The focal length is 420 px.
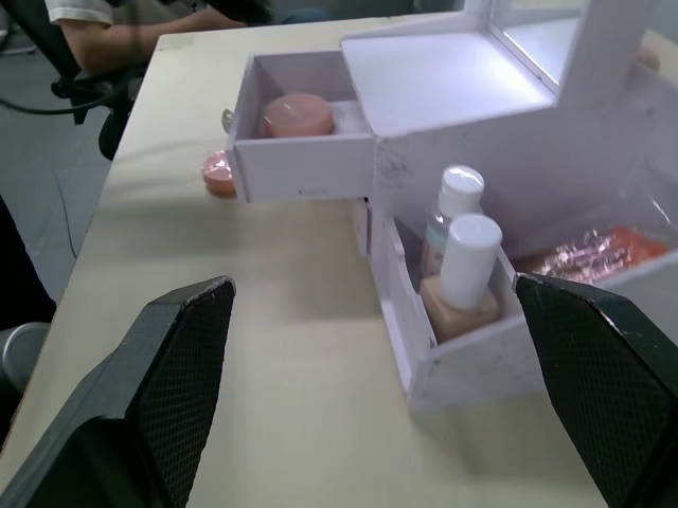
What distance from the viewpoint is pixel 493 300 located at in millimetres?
207

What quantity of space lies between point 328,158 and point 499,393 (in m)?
0.174

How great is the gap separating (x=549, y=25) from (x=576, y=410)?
0.316m

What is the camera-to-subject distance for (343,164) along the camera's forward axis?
0.880 feet

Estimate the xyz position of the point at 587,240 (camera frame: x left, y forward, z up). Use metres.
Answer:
(-0.159, 0.265, 0.008)

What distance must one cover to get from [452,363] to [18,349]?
16.04 inches

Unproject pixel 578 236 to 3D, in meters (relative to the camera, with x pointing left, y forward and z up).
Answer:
(-0.169, 0.291, 0.012)

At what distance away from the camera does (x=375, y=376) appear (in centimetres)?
25.4

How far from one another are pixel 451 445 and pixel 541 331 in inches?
6.24

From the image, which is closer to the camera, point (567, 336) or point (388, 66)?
point (567, 336)

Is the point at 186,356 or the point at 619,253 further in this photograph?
the point at 619,253

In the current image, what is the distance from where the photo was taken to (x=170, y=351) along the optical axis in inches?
2.56

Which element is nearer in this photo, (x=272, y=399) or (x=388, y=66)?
(x=272, y=399)

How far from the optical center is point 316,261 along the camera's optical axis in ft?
1.060

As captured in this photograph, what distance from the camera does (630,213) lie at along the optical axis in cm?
28.2

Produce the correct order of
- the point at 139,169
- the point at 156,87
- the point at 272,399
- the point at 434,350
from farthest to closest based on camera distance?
the point at 156,87 > the point at 139,169 > the point at 272,399 > the point at 434,350

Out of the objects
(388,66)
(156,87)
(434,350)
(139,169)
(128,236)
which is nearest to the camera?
(434,350)

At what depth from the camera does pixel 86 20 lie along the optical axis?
2.780ft

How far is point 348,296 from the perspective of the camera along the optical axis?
0.297 metres

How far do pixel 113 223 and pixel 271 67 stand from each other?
0.651 ft

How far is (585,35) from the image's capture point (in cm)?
21.3

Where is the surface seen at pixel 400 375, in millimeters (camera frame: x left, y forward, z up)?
(-38, 253, -74)

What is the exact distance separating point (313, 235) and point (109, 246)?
0.574 ft
